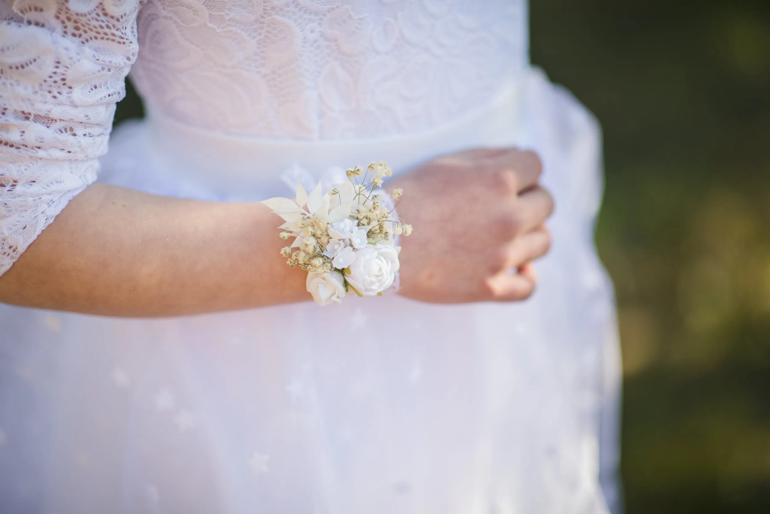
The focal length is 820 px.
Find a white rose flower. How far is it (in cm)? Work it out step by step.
Location: (373, 269)
Endpoints: (355, 288), (393, 248)
Apparent span = √((393 − 355)² + (288 − 248)²) = 55 px
True span ≈ 2.7 cm
Depth = focal length × true span ÷ apparent span = 820 × 2.7 ÷ 55 = 40.3 cm
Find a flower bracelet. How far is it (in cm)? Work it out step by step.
Location: (344, 236)
Endpoints: (318, 303), (372, 163)
Apparent span = √((372 − 318)² + (303 − 163)²) = 150 px
True span ≈ 7.4 cm
Depth = focal length × true span ÷ apparent span = 820 × 7.4 ÷ 150 = 40.5 cm
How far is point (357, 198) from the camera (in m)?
0.409
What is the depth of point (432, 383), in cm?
49.6
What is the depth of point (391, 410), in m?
0.483
